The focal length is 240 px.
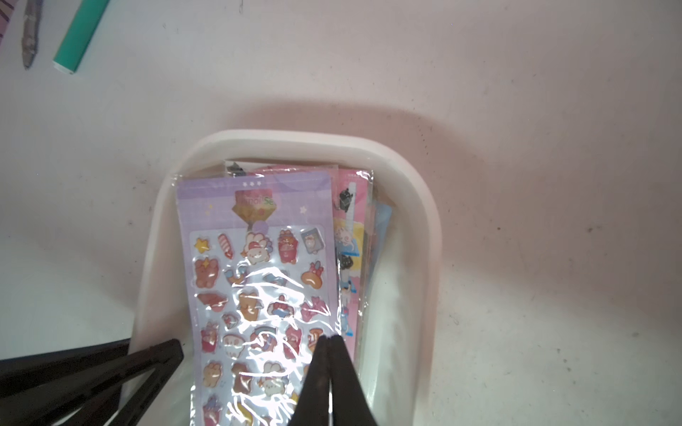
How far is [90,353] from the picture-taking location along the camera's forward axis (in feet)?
0.423

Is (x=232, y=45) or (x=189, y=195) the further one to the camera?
(x=232, y=45)

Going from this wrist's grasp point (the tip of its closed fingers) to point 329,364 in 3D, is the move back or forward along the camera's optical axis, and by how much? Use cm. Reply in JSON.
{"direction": "back", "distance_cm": 1.9}

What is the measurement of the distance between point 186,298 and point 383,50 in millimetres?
236

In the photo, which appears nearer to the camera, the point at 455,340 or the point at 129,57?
the point at 455,340

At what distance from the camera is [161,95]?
0.773 feet

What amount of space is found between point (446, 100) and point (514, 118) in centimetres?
4.9

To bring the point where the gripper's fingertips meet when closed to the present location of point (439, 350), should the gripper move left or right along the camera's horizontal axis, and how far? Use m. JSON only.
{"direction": "right", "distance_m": 0.077}

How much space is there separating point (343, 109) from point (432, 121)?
0.233 ft

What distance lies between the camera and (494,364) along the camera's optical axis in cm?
16.1

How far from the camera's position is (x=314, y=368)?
0.075 m

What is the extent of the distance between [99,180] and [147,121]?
0.074 meters

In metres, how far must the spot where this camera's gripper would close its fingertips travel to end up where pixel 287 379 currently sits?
0.074

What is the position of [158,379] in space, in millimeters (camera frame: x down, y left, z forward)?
(94, 103, 144)

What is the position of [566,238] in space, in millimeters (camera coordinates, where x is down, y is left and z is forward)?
(16, -160, 161)

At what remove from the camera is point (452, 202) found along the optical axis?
176 millimetres

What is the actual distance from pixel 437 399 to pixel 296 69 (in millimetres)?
265

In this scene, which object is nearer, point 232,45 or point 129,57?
point 232,45

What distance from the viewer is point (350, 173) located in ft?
0.494

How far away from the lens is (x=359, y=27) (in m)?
0.203

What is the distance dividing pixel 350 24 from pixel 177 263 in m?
0.225

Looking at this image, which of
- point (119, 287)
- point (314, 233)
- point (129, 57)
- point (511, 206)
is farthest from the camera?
point (129, 57)

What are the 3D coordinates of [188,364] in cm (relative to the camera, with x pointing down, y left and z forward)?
(10.3, 10.2, 17.2)

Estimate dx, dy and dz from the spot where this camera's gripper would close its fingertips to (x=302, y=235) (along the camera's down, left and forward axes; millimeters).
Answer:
(-37, 18, 54)

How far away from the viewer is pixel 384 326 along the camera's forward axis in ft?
0.580

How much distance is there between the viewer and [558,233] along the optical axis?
0.532 feet

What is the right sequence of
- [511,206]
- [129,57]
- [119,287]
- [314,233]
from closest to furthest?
[314,233]
[511,206]
[119,287]
[129,57]
